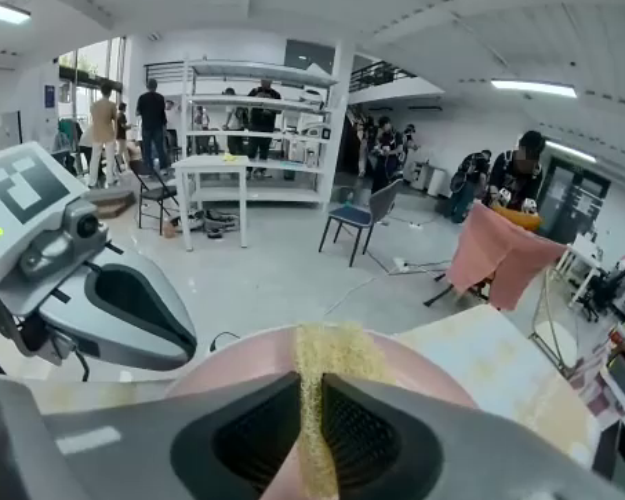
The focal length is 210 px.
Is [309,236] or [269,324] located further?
[309,236]

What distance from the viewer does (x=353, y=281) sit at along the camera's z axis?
5.479 feet

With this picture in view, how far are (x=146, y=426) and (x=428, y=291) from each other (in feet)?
6.516

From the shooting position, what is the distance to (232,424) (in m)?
0.055

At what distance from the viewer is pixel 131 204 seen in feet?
8.622

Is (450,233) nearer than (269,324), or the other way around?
(269,324)

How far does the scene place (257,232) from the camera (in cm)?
223.2

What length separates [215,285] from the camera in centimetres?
142.7

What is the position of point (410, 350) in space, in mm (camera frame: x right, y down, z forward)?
(88, 89, 163)

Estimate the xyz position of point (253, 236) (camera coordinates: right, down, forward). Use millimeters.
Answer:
(-618, -149, 2135)

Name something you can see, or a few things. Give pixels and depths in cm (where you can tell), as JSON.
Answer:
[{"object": "plate", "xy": [222, 372], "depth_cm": 13.6}, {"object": "sponge", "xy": [326, 357]}]

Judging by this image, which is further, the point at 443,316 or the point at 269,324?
the point at 443,316

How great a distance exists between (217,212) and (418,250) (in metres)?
2.470

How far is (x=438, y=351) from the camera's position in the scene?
20.3 cm

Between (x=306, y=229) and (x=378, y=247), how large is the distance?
855mm

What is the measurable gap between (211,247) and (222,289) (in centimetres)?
64.8

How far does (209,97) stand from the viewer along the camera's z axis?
2089 millimetres

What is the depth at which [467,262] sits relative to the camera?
1227 mm
